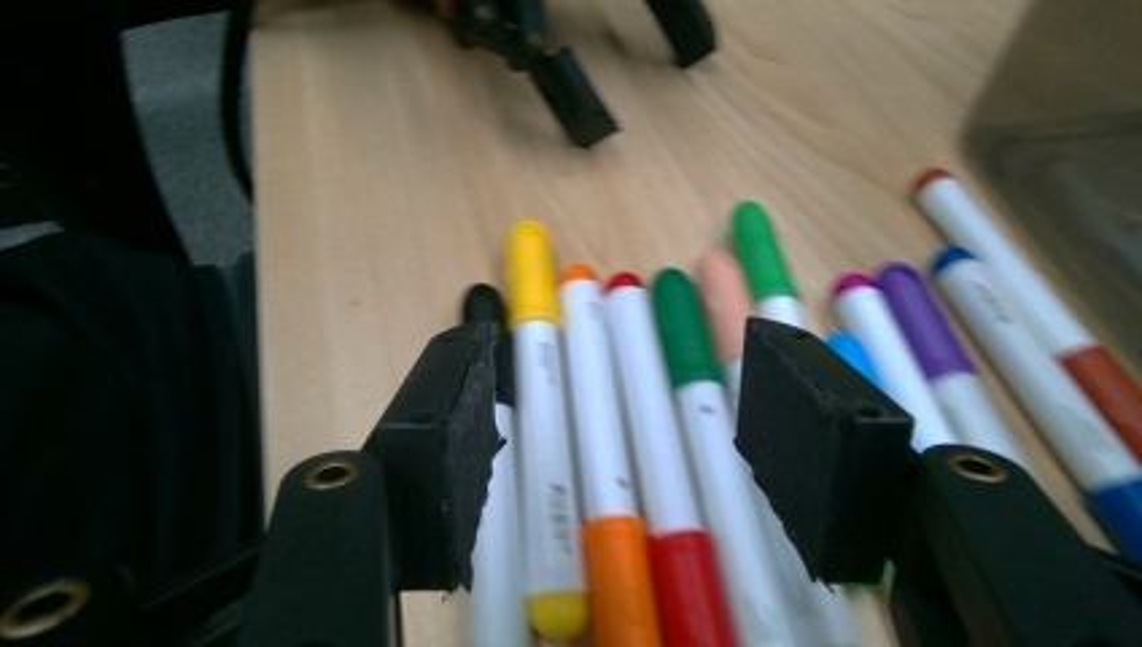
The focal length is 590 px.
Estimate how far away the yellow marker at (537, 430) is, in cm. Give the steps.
Physical size ≈ 1.5 cm
Opposite edges: (517, 432), (568, 428)
Size in the image = √((568 − 517)² + (432 − 428)²) = 51 px
Depth = focal length × physical size ÷ size in the image = 590 × 1.5 ÷ 51 = 17.4 cm
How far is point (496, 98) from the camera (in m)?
0.277
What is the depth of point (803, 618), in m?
0.145
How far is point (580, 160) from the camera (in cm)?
25.3
